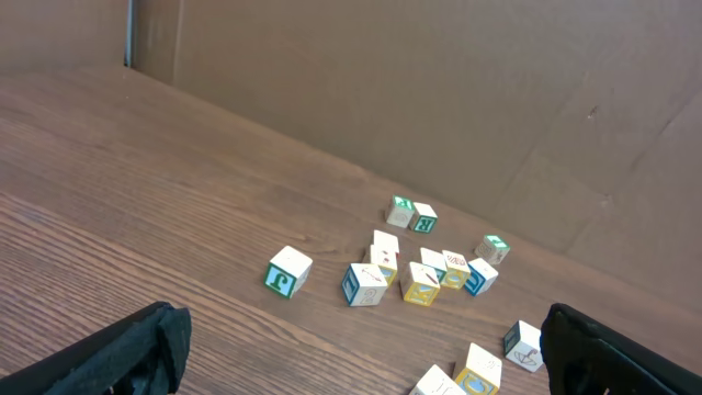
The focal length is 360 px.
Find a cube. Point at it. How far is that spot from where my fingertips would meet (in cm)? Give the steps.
Where the fingertips would meet: at (348, 324), depth ≈ 9.5 cm
Cube: at (291, 263), depth ≈ 31.5 cm
Ahead = object depth − fingertip depth = 31.5 − 9.5 = 22.0 cm
Right of the fingertips ≈ -5.3 cm
Down from the fingertips ≈ 2.4 cm
Distance = √(ahead² + right² + down²) = √(22.0² + (-5.3)² + 2.4²) = 22.8 cm
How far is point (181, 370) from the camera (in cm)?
9.3
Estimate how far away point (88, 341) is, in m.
0.068
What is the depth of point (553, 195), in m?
0.587
